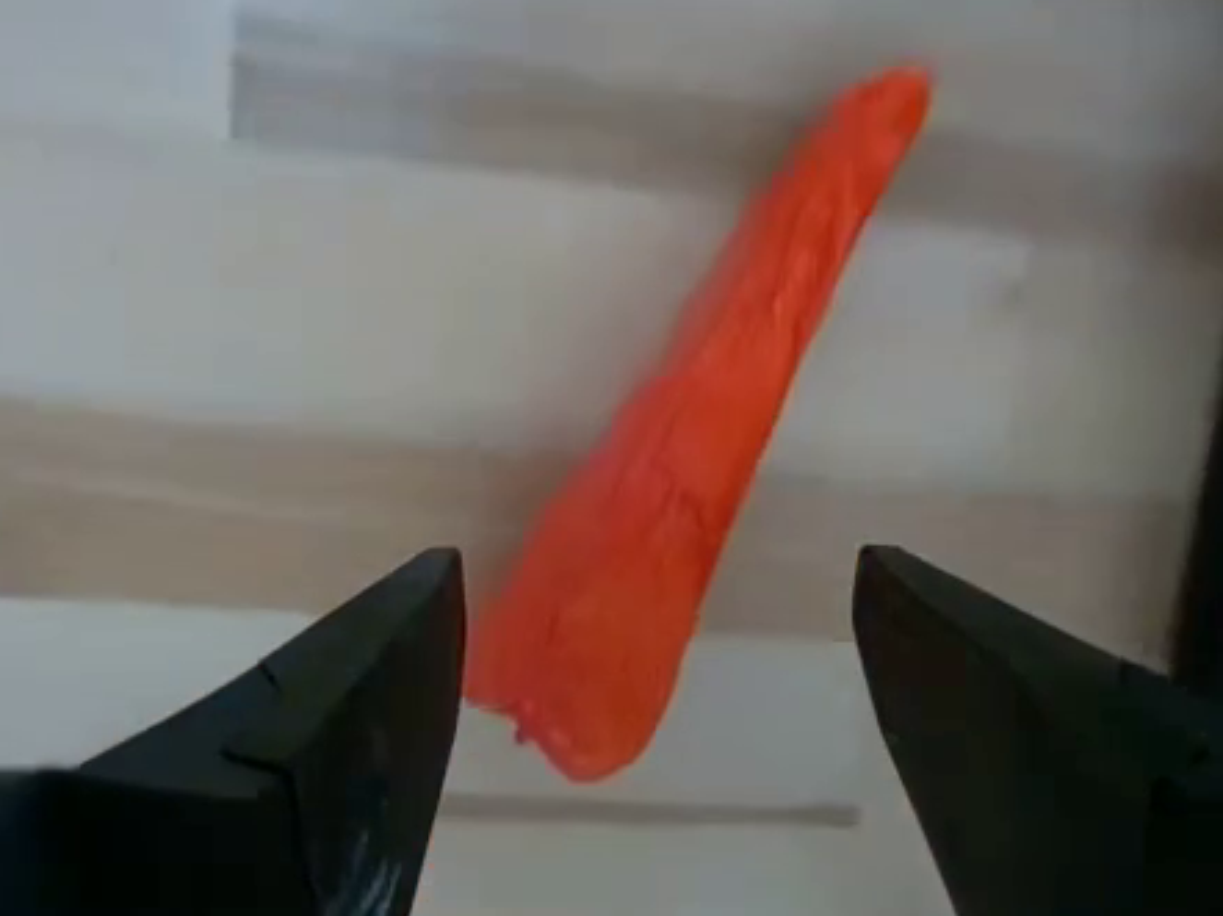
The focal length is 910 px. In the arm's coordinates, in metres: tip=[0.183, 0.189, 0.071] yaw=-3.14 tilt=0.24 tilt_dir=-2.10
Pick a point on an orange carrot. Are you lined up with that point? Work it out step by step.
Orange carrot: at (582, 629)
Going straight down, the gripper lands at: (589, 480)
Gap right in the image ≈ -0.003 m
Gap up in the image ≈ -0.025 m
Image right, in the arm's axes = (cos(yaw), sin(yaw)) = (cos(-3.14), sin(-3.14)) = (-1.000, -0.002)
Image up, in the arm's axes = (-sin(yaw), cos(yaw)) = (0.002, -1.000)
Move = gap right × image right + gap up × image up = -0.003 × (-1.000, -0.002) + (-0.025) × (0.002, -1.000) = (0.003, 0.025) m
Target = tip + move = (0.183, 0.189) + (0.003, 0.025) = (0.186, 0.214) m
Distance to move = √(0.003² + 0.025²) = 0.025 m
Lined up (within 0.02 m)? 0.025 ≥ 0.02, so no
